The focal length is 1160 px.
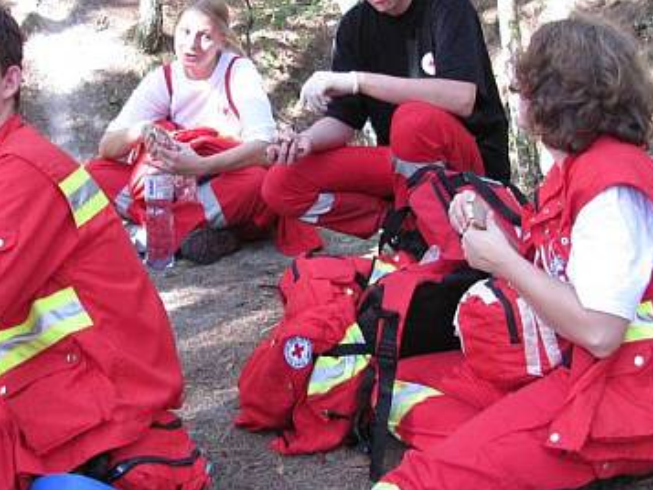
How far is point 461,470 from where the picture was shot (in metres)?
2.98

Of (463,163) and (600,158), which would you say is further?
(463,163)

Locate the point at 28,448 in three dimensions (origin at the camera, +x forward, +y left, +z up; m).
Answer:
(2.73, 0.71, -0.48)

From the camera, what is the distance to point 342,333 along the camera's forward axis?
354cm

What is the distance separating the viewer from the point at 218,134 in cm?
541

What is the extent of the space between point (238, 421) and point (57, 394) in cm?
112

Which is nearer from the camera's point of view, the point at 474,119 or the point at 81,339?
the point at 81,339

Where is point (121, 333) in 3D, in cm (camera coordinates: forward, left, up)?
(281, 50, -22)

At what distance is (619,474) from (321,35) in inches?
454

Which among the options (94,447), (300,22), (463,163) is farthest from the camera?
(300,22)

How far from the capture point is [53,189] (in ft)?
8.71

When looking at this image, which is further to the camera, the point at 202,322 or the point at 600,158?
the point at 202,322

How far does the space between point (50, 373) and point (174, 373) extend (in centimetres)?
33

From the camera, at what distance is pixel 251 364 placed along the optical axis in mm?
3685

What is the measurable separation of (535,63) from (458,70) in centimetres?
159

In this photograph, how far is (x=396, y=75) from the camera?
4.87 m

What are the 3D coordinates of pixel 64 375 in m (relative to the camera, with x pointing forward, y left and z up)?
(2.74, 0.62, -0.31)

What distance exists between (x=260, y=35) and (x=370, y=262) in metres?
10.4

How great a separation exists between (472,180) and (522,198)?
0.52 meters

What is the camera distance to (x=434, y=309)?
362 cm

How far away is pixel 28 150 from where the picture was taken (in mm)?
2658

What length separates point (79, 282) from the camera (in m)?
2.74

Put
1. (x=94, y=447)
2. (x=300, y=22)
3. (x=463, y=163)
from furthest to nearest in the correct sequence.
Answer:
(x=300, y=22) > (x=463, y=163) > (x=94, y=447)
